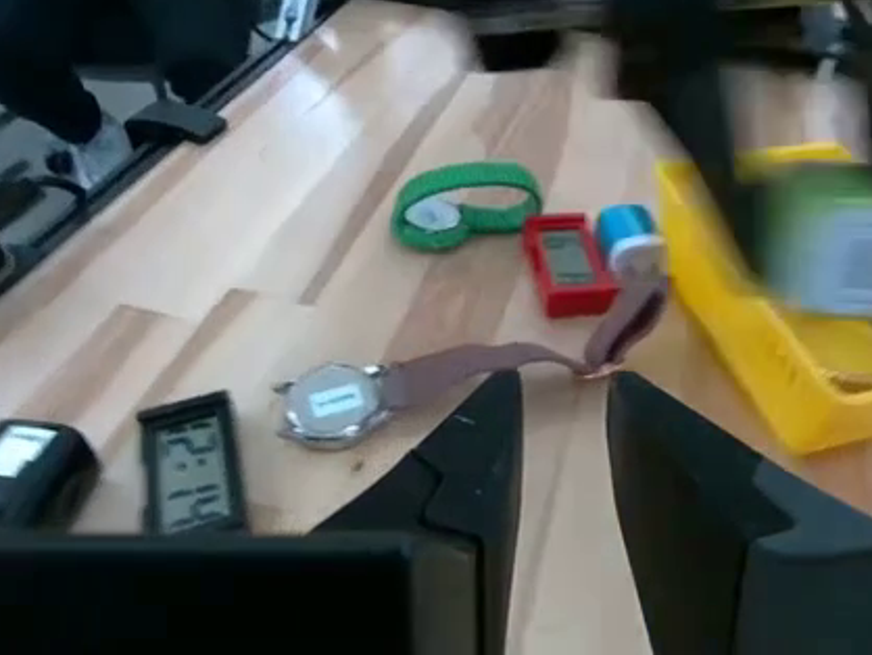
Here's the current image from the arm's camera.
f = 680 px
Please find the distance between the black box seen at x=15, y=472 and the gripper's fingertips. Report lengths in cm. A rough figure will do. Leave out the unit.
21
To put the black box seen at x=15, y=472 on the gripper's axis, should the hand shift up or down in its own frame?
down
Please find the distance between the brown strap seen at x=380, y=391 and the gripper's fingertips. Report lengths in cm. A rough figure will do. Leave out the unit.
18
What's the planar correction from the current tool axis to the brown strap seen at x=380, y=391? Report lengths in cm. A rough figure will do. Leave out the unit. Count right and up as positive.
[-6, -9]
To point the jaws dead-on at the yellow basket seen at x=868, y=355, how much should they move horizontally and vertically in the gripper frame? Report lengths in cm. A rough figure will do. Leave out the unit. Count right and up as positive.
[16, -9]
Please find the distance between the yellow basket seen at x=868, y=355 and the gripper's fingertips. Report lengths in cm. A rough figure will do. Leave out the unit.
27
